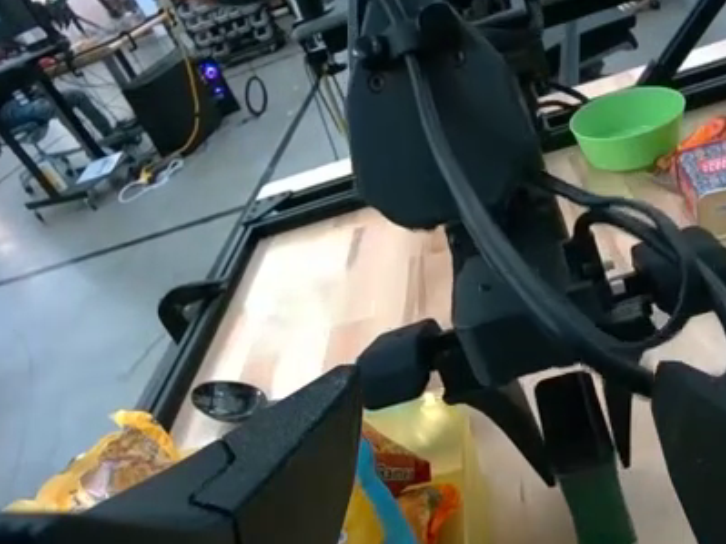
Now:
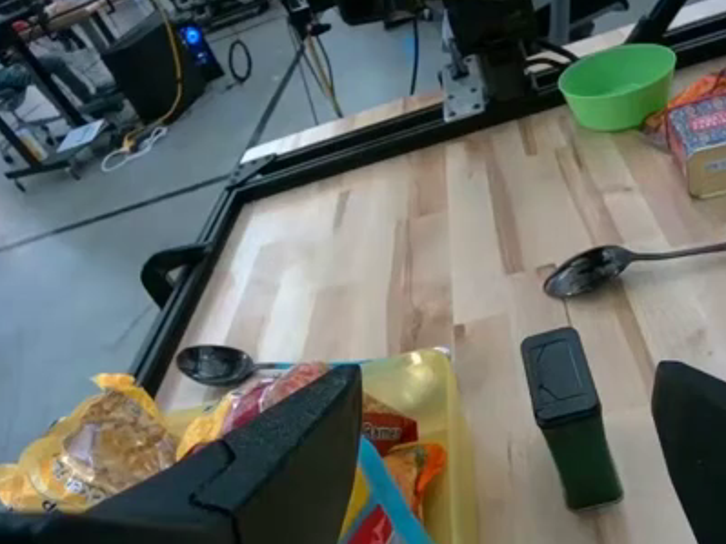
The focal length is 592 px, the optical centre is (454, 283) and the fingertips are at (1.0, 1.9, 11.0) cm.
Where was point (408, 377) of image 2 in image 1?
[421, 417]
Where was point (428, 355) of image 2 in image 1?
[441, 396]
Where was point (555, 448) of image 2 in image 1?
[569, 492]
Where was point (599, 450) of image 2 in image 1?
[612, 495]
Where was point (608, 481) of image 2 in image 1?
[622, 527]
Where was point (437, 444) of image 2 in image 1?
[450, 485]
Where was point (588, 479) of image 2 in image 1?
[601, 524]
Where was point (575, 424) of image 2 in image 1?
[589, 469]
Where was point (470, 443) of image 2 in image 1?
[483, 484]
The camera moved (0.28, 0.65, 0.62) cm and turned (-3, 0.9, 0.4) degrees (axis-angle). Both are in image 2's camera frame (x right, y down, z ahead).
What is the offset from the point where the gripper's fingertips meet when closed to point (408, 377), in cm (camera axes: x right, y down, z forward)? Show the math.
Same point in image 1: (421, 417)
Lens distortion: small
With the camera's turn undone = (421, 417) rotated by (3, -0.9, -0.4) degrees = (413, 385)
Disparity in y = 385 - 377 = 8 px, too small to triangulate
Depth ≈ 35.8 cm
Right of the camera = (x - centre x) * depth / focal length = (408 - 454) * 35.8 / 592 = -2.8 cm
Down from the camera = (y - centre y) * depth / focal length = (377 - 283) * 35.8 / 592 = 5.7 cm
Offset = (right, down, depth) - fingertips = (-2.8, 5.7, 35.8) - (1.0, 1.9, 11.0) = (-3.8, 3.8, 24.8) cm
Between the fingers? no
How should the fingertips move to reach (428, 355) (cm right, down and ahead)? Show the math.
Same point in image 1: (441, 396)
Lens distortion: small
With the camera's turn undone = (441, 396) rotated by (3, -0.9, -0.4) degrees = (433, 364)
Disparity in y = 364 - 355 = 9 px, too small to triangulate
Depth ≈ 34.7 cm
Right of the camera = (x - centre x) * depth / focal length = (428 - 454) * 34.7 / 592 = -1.5 cm
Down from the camera = (y - centre y) * depth / focal length = (355 - 283) * 34.7 / 592 = 4.2 cm
Offset = (right, down, depth) - fingertips = (-1.5, 4.2, 34.7) - (1.0, 1.9, 11.0) = (-2.5, 2.3, 23.7) cm
Between the fingers? no
